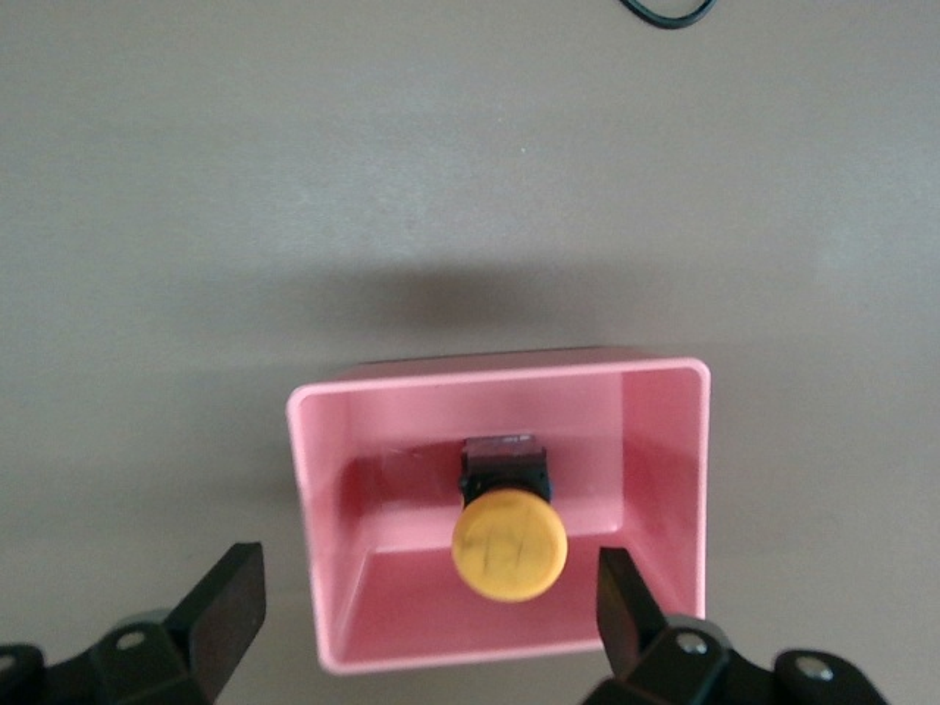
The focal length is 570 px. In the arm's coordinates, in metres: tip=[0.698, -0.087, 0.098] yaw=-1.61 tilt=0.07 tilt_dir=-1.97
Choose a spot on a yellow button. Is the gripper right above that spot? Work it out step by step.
Yellow button: pixel (510, 542)
Spot straight below the gripper: (433, 452)
Offset right in the image ~ 0.025 m
Offset up in the image ~ -0.008 m
Image right, in the arm's axes = (cos(yaw), sin(yaw)) = (cos(-1.61), sin(-1.61)) = (-0.039, -0.999)
Image up, in the arm's axes = (-sin(yaw), cos(yaw)) = (0.999, -0.039)
Move = offset right * image right + offset up * image up = 0.025 * (-0.039, -0.999) + (-0.008) * (0.999, -0.039) = (-0.009, -0.025) m
Target = tip + move = (0.698, -0.087) + (-0.009, -0.025) = (0.689, -0.112) m
Length of the move = sqrt((-0.009)**2 + (-0.025)**2) = 0.027 m
Lined up (within 0.02 m)? 0.027 >= 0.02, so no
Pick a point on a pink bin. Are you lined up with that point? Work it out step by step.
Pink bin: pixel (619, 419)
Spot straight below the gripper: (433, 452)
Offset right in the image ~ 0.089 m
Offset up in the image ~ 0.012 m
Image right, in the arm's axes = (cos(yaw), sin(yaw)) = (cos(-1.61), sin(-1.61)) = (-0.039, -0.999)
Image up, in the arm's axes = (-sin(yaw), cos(yaw)) = (0.999, -0.039)
Move = offset right * image right + offset up * image up = 0.089 * (-0.039, -0.999) + 0.012 * (0.999, -0.039) = (0.009, -0.089) m
Target = tip + move = (0.698, -0.087) + (0.009, -0.089) = (0.707, -0.176) m
Length of the move = sqrt(0.009**2 + (-0.089)**2) = 0.089 m
Lined up (within 0.02 m)? 0.089 >= 0.02, so no
